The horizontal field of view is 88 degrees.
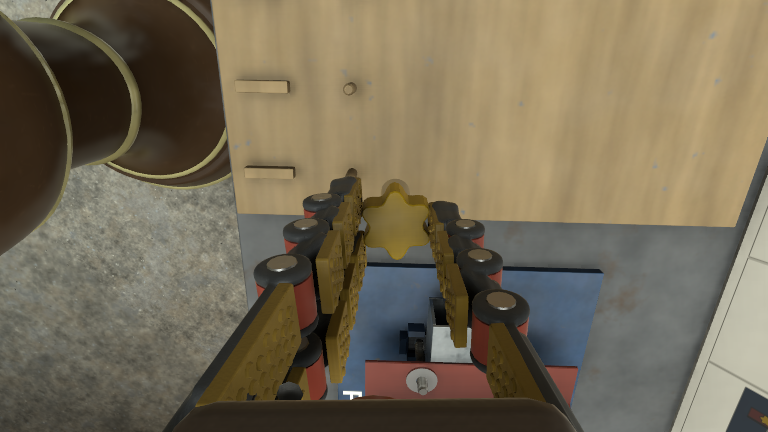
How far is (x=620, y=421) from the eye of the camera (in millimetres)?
391

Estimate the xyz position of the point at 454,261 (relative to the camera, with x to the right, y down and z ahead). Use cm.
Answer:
(2.4, 1.6, 13.9)

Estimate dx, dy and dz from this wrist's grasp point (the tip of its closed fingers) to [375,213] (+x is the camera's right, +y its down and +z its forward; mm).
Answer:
(-9, -11, 7)

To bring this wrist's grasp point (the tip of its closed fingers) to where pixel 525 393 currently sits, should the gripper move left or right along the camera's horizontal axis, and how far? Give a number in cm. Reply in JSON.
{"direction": "right", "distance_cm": 2.3}

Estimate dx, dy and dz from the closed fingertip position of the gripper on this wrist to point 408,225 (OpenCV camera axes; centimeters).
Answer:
(0.6, -0.6, 0.9)

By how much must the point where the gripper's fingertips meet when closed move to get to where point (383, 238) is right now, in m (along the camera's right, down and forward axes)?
(-0.005, 0.000, 0.012)

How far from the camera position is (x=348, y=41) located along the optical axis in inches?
10.40

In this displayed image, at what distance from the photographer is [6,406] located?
5.182 ft

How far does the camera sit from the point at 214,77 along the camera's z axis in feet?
2.916

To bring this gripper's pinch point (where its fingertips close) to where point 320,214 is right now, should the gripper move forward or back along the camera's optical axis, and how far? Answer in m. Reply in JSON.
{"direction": "back", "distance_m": 0.028}

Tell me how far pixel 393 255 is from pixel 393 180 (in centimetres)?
5.0

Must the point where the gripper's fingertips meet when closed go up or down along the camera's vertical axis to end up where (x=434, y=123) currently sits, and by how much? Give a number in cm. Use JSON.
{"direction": "up", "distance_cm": 7.5}

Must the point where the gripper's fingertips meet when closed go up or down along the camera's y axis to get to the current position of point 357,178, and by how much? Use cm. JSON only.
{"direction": "up", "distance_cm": 2.7}

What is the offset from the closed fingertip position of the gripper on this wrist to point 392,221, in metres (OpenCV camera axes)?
(-0.001, -0.008, 0.009)

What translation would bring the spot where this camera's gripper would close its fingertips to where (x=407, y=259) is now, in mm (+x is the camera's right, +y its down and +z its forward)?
(15, 26, 165)

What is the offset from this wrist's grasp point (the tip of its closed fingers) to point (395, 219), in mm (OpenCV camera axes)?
(0, -8, 8)

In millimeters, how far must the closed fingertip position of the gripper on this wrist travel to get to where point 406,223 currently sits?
12

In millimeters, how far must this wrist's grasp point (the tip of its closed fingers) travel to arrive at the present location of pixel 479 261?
49

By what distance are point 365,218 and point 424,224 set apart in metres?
0.028

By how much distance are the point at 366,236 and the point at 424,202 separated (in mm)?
30
